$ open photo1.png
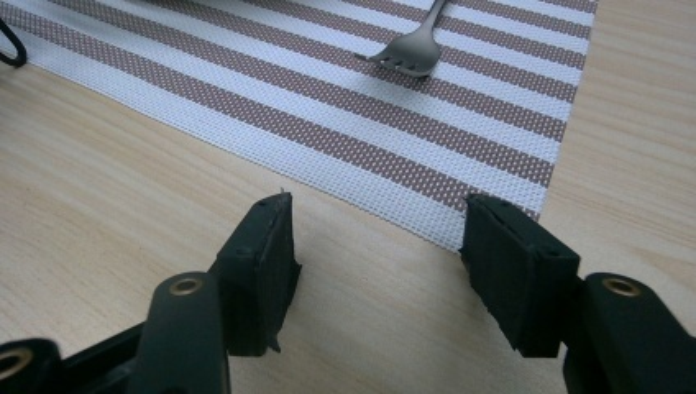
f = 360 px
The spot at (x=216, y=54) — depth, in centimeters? 16.1
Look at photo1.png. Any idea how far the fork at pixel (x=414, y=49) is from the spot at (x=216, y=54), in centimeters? 8.9
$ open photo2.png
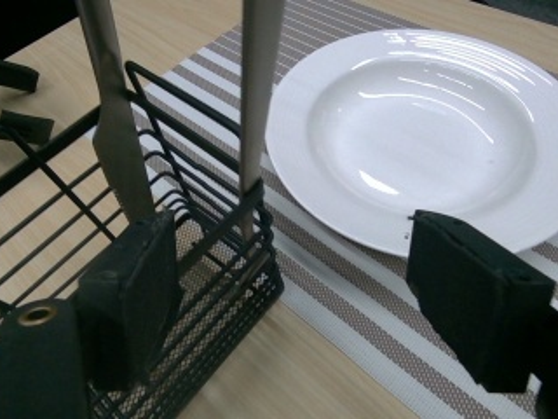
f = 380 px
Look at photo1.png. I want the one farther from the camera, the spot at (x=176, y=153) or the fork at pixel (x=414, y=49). fork at pixel (x=414, y=49)
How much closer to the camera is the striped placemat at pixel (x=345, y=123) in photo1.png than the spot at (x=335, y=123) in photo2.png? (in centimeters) 16.0
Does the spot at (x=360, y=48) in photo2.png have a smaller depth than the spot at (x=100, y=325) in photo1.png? No
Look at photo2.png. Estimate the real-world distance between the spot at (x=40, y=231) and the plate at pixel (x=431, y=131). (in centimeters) 30.3
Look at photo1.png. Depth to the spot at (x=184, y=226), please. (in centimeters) 11.7
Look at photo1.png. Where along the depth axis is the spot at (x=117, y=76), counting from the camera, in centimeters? 15.5
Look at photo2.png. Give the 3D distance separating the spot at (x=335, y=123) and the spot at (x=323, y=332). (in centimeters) 15.9
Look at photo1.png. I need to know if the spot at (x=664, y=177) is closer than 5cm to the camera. No
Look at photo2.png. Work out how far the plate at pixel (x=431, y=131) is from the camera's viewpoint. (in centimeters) 29.2
